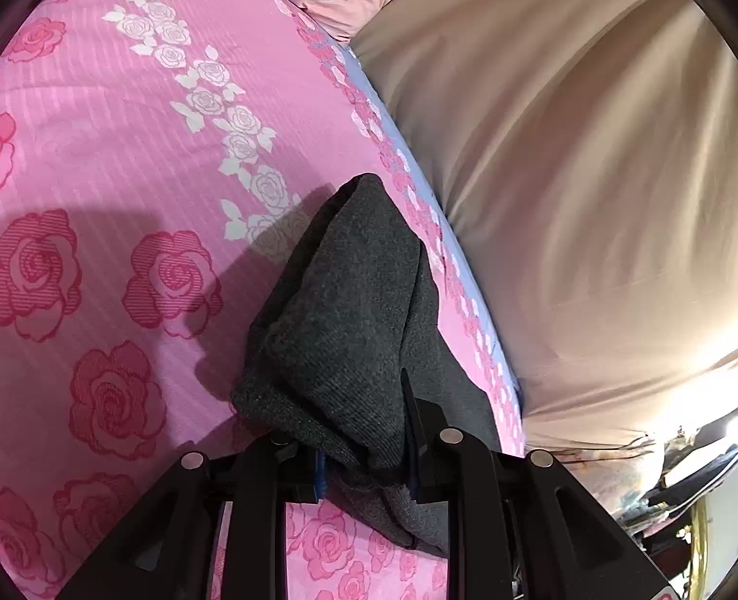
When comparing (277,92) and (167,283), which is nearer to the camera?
(167,283)

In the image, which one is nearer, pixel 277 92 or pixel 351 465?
pixel 351 465

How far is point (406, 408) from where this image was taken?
8.9 cm

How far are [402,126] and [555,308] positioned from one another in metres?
0.47

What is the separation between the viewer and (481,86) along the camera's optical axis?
37.5cm

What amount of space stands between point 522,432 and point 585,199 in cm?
73.4

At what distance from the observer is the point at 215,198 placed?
0.11 m

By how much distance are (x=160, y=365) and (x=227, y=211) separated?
0.229 ft

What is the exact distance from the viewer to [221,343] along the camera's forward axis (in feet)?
0.31

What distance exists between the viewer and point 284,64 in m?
0.19

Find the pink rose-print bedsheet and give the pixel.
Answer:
(100,174)

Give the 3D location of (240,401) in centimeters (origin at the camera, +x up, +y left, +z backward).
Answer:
(-2.9, 3.7, -7.7)

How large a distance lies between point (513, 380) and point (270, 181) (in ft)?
2.73

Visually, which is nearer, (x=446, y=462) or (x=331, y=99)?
(x=446, y=462)

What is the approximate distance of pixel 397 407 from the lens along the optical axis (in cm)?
8.4

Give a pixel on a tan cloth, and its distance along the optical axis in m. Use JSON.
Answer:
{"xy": [582, 174], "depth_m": 0.366}

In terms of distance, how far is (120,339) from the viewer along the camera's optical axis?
0.06 metres

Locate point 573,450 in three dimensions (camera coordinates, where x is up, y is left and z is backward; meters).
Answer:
(-0.519, -0.718, -0.761)

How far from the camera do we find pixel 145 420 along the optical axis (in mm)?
62
